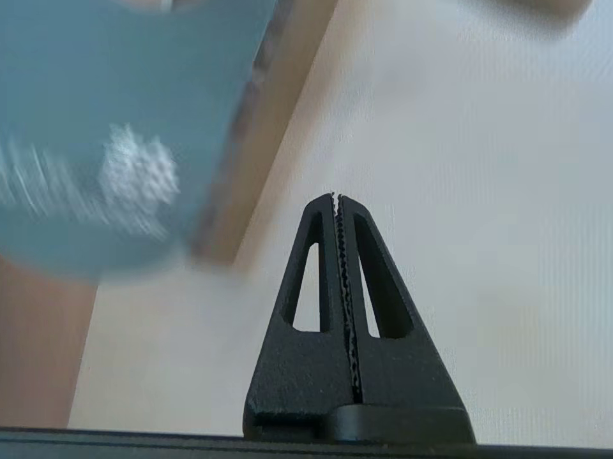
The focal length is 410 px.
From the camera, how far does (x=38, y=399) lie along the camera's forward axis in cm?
51.5

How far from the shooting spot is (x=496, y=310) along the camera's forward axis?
0.440ft

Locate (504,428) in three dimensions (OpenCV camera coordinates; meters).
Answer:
(0.064, 0.064, 0.133)

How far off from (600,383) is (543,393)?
20 millimetres

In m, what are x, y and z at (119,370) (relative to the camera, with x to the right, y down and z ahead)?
(-0.139, 0.105, 0.299)

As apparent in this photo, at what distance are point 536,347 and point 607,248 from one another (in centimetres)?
4.3

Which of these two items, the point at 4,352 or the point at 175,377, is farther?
the point at 4,352

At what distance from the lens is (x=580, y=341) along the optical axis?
136mm

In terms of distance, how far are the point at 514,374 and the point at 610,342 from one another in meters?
0.038

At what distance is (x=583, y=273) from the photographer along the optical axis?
0.453 feet

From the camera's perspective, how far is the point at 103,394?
0.320 m

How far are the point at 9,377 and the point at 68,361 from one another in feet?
0.735

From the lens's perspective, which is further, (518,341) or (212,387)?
(212,387)

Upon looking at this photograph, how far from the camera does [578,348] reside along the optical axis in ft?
0.443

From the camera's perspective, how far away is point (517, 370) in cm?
13.0

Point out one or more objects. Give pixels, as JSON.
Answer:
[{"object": "sign", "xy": [76, 141]}]

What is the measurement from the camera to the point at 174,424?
0.263 m
